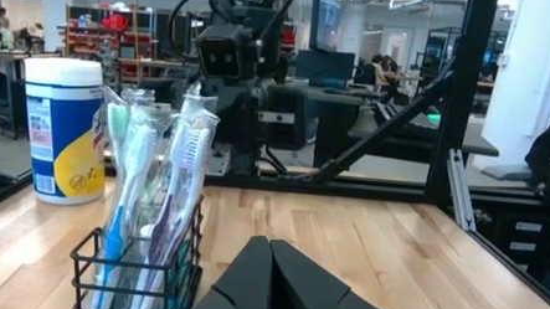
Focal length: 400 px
* **sensor-to-spot at (58, 86) distance (centimeters):** 58.3
* **proximity winner the spot at (116, 123) vs the spot at (155, 276):** spot at (155, 276)
* **the spot at (130, 130) vs the spot at (527, 268) nearer:** spot at (130, 130)
* **lens-to-spot at (162, 173) distance (centimeters):** 31.1
* **range the spot at (162, 173) to the spot at (155, 276) (centimeters):** 8.1
* **lens-to-spot at (132, 227) distance (centimeters):** 29.8
